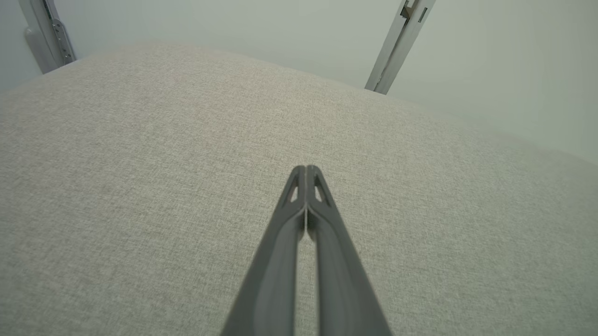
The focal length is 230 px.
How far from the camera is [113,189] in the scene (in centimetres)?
16.2

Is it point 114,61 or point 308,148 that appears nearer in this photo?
point 308,148

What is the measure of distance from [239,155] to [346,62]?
56.9 centimetres

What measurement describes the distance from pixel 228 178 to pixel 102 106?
0.521 feet

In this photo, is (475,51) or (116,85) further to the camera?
(475,51)

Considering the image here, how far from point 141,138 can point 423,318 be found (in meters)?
0.267

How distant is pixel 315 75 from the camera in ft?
1.348

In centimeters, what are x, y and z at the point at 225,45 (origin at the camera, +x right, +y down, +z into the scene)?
(-22.0, -32.9, 65.7)

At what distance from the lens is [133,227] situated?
0.485ft

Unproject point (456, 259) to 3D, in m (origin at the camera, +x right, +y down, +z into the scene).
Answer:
(0.130, 0.084, 0.186)

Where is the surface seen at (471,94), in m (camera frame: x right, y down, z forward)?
(0.529, -0.198, 0.696)

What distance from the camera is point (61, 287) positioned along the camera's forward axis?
0.117 m

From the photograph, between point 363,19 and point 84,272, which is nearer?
point 84,272

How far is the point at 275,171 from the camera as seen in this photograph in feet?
0.684

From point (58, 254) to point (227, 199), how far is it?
10.6 cm

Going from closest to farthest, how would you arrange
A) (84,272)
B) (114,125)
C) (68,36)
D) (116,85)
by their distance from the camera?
(84,272), (114,125), (116,85), (68,36)

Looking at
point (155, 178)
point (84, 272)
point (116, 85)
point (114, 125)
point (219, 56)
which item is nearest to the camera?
point (84, 272)

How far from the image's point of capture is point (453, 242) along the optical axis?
19.7 cm

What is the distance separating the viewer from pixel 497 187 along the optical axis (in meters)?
0.266

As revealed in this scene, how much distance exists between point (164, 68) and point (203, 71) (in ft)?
0.169

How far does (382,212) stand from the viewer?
0.204m

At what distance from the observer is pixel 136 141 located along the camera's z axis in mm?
198

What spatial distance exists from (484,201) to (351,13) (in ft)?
1.813
